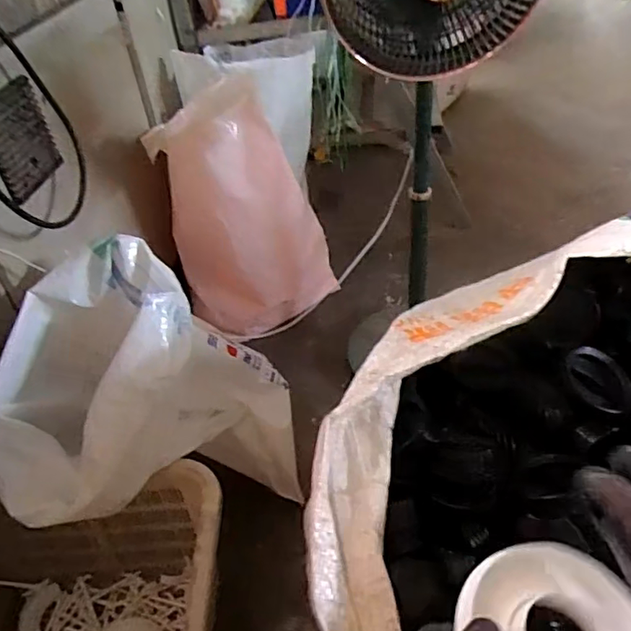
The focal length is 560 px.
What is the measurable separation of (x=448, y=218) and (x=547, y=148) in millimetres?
908

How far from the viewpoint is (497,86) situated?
2617mm

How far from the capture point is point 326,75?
1.446m

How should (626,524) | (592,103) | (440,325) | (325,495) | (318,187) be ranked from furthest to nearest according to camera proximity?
(592,103) → (318,187) → (440,325) → (325,495) → (626,524)

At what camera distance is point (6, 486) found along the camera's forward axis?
2.514ft

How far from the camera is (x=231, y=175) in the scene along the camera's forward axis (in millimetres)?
1112

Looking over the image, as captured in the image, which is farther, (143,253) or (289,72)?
(289,72)

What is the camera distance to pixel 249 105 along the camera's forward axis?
1.024 metres

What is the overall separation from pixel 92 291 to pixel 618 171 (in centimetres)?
208.0

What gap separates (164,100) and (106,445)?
951mm

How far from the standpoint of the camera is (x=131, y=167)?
1165 mm

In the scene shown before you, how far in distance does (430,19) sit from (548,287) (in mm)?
428

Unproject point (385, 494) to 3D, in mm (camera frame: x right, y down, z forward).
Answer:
(55, 141, 437)

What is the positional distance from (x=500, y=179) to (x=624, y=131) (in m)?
0.585

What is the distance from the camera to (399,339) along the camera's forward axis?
0.539m

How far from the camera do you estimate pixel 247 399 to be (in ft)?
3.146

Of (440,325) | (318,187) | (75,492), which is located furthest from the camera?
(318,187)

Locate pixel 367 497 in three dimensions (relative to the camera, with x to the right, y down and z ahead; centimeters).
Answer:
(4.0, 14.0, 43.1)

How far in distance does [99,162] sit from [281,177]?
356mm

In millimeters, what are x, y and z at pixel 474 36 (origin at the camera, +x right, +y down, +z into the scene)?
(206, -362, 722)

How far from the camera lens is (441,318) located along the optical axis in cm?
56.8

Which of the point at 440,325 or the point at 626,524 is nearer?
the point at 626,524

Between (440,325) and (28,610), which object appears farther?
(28,610)
